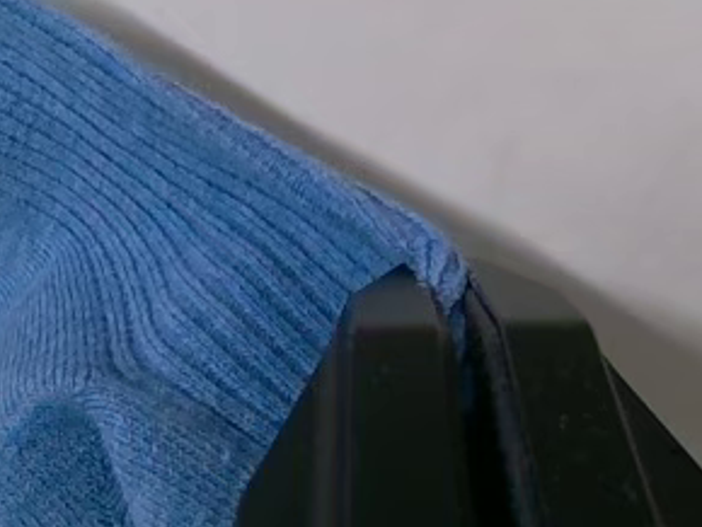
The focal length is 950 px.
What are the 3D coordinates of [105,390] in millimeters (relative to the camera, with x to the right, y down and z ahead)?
(-28, 15, 111)

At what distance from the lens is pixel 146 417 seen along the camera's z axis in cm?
10.7

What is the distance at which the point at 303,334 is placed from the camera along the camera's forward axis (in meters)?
0.108

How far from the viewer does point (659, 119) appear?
0.365 feet

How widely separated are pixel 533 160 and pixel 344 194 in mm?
24

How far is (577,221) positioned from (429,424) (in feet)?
0.174

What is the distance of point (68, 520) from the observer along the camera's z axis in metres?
0.109

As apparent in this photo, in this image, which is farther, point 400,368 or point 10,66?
point 10,66

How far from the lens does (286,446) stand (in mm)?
68

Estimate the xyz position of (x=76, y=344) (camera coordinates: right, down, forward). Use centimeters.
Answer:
(-3.4, 1.0, 11.8)

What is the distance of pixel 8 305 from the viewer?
0.447 ft

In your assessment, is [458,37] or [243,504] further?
[458,37]

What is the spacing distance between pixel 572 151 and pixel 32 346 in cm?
7.3

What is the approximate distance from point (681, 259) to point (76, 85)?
0.281ft

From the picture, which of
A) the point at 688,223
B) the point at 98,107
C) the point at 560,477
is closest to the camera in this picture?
the point at 560,477

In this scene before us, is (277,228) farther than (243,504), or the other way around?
(277,228)

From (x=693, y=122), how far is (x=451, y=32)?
34 millimetres

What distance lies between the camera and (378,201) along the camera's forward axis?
0.370 ft

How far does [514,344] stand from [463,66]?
0.190 ft

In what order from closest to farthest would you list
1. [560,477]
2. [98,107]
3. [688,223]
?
1. [560,477]
2. [688,223]
3. [98,107]

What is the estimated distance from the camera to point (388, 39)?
12.8 cm

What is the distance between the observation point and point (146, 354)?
4.48 inches

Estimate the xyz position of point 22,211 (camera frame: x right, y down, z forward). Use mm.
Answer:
(-48, -8, 138)
